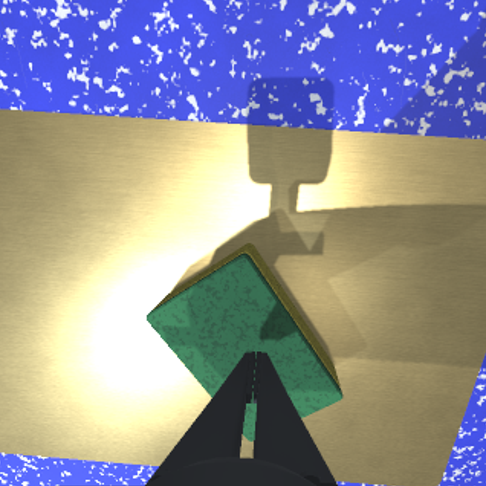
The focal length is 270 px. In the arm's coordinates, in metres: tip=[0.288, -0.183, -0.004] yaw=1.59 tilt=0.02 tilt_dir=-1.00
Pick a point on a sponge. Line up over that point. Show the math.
Sponge: at (243, 324)
Where the gripper would land: (257, 344)
Offset right in the image: about -0.007 m
Offset up in the image: about 0.012 m
Image right, in the arm's axes = (cos(yaw), sin(yaw)) = (cos(1.59), sin(1.59)) = (-0.019, 1.000)
Image up, in the arm's axes = (-sin(yaw), cos(yaw)) = (-1.000, -0.019)
Move = offset right * image right + offset up * image up = -0.007 * (-0.019, 1.000) + 0.012 * (-1.000, -0.019) = (-0.012, -0.007) m
Target = tip + move = (0.288, -0.183) + (-0.012, -0.007) = (0.276, -0.190) m
Length of the move = sqrt((-0.012)^2 + (-0.007)^2) = 0.014 m
Lined up before moving (within 0.02 m)? 0.014 < 0.02, so yes
